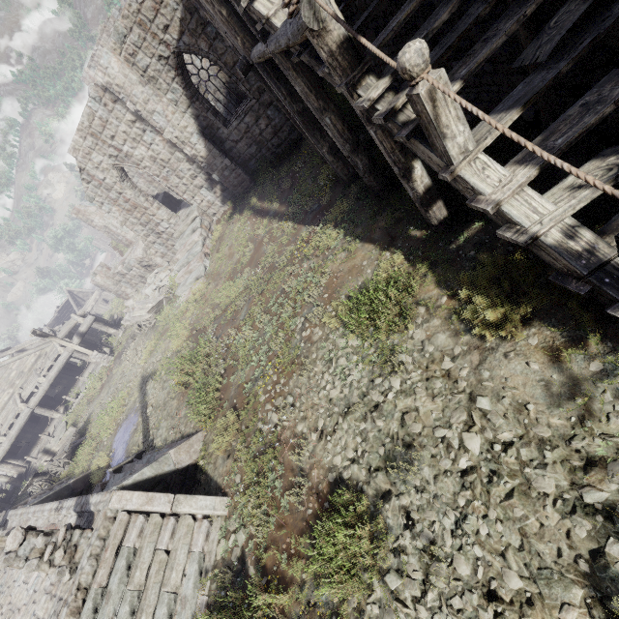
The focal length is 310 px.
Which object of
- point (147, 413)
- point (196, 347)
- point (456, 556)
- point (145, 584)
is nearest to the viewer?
point (456, 556)

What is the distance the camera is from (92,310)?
143ft

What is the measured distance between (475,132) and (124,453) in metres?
13.7

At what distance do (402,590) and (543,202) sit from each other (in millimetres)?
4336

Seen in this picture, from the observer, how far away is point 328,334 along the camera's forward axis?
641 cm

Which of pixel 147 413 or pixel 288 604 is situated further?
pixel 147 413

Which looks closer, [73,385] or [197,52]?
[197,52]

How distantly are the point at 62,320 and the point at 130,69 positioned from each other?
152 feet

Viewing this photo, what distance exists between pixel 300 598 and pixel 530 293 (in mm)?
4947

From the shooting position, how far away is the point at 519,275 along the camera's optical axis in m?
4.11

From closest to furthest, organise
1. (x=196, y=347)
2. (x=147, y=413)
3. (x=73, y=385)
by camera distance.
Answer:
1. (x=196, y=347)
2. (x=147, y=413)
3. (x=73, y=385)

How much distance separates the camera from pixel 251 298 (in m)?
10.1

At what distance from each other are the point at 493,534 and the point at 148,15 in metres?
17.3

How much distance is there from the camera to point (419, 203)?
5.26m

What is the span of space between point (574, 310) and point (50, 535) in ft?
29.8

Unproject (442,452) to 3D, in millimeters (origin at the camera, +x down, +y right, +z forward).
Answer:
(1737, 1619, 3768)

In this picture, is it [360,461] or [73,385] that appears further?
[73,385]

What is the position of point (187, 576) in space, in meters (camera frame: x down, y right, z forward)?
(4.75, -2.17, 5.49)

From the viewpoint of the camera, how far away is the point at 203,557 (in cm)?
566

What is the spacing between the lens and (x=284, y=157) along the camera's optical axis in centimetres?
1476

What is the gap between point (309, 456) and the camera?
17.0 feet

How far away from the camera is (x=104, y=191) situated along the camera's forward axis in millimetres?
17234

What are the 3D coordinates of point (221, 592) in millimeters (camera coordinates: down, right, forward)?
(4656, -1456, 5094)
